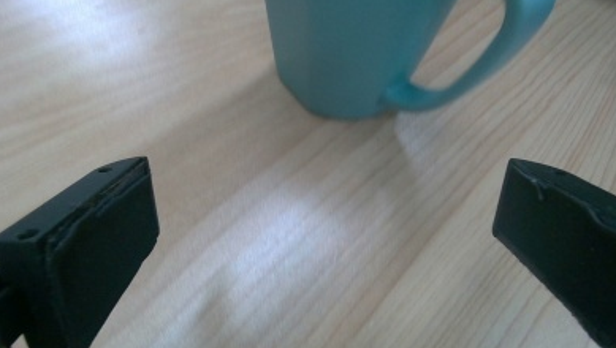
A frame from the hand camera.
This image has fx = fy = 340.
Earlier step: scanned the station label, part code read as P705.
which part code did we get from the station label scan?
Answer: The station label scan gave part code P705.
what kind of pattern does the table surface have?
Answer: Diagonal wood grain
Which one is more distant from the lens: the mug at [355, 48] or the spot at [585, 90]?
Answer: I think the spot at [585, 90].
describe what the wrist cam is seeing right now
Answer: A mug stands near the top of the view with its handle to the right, and its upper part is cut off by the frame. The two gripper fingers come in from the left and right edges with nothing between them. Light reflects off the tabletop.
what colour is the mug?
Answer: Teal blue
